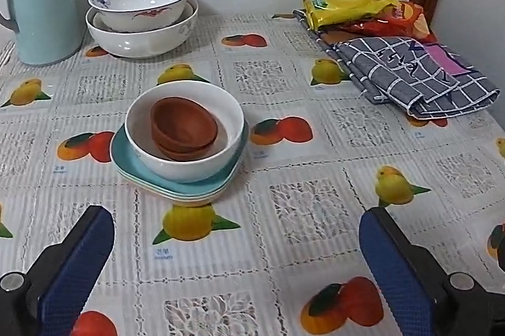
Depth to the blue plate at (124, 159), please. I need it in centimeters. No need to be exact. about 36 centimeters
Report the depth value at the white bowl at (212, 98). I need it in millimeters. about 389 millimeters
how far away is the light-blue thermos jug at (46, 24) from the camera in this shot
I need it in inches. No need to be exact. about 20 inches
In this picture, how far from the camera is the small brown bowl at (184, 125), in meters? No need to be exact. about 0.37 meters
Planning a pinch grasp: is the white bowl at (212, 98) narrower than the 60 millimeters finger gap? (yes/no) no
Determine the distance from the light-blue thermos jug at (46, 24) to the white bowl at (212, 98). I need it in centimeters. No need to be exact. about 34 centimeters
